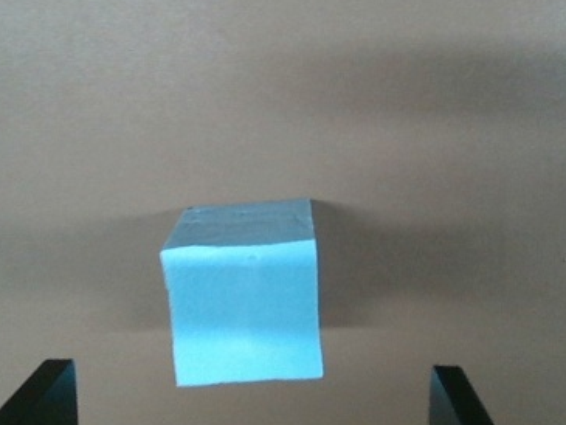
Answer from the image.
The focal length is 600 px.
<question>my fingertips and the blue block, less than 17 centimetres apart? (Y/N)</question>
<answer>Y</answer>
